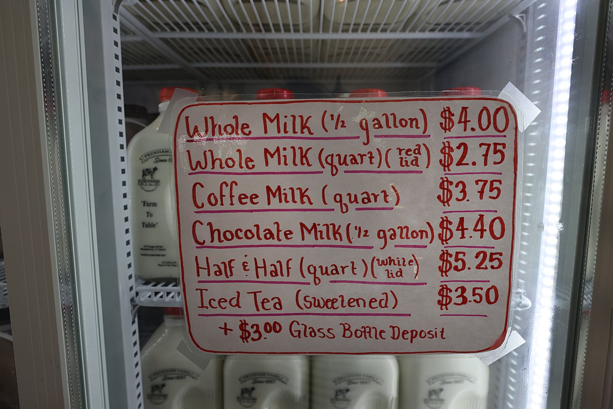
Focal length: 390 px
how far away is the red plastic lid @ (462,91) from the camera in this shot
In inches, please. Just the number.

19.4

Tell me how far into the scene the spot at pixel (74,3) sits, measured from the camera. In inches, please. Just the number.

18.1

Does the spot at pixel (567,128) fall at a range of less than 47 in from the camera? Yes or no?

yes

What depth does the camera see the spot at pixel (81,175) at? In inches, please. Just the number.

18.6

